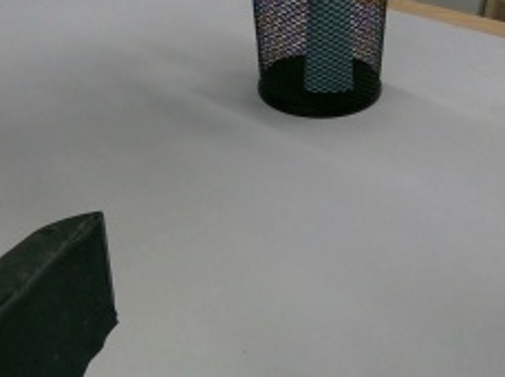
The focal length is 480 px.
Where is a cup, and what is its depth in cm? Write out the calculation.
Pixel: (283, 12)
Edge pixels: (256, 26), (384, 26)
Apparent size = 384 - 256 = 128 px
True size ≈ 7.5 cm
Depth = focal length * true size / apparent size = 480 * 7.5 / 128 = 28.1 cm
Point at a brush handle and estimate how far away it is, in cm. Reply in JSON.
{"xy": [327, 29], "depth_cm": 26.5}
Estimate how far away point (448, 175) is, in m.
0.249
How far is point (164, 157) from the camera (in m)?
0.268
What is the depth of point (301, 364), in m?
0.167
